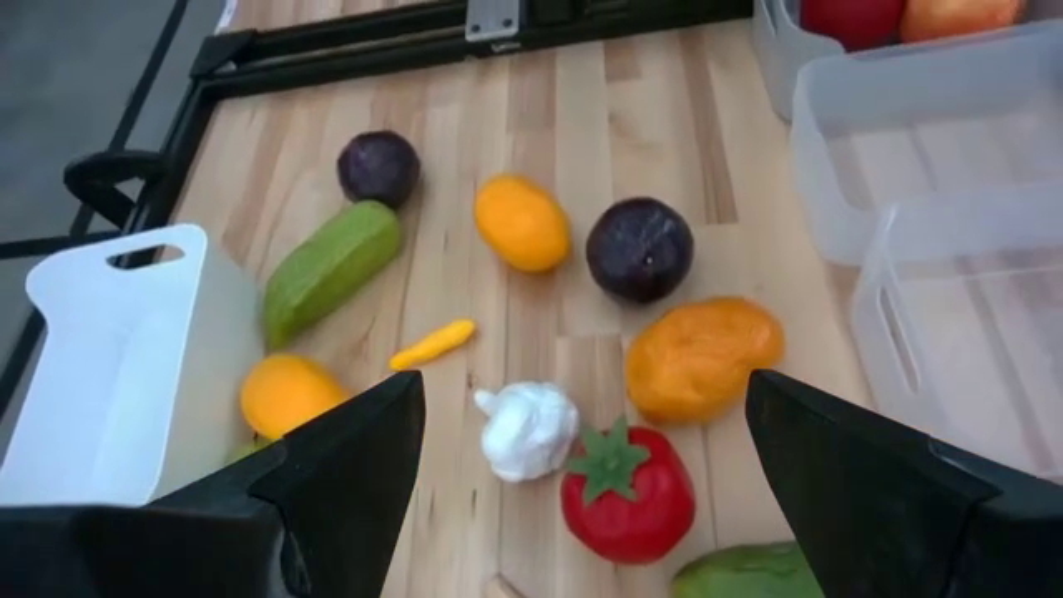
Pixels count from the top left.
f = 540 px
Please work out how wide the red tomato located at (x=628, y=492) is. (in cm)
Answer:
6.3
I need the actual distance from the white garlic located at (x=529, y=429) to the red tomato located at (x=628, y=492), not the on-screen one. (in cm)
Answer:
6.6
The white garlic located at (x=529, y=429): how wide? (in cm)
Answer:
5.8
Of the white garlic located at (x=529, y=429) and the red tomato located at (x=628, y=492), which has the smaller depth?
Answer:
red tomato
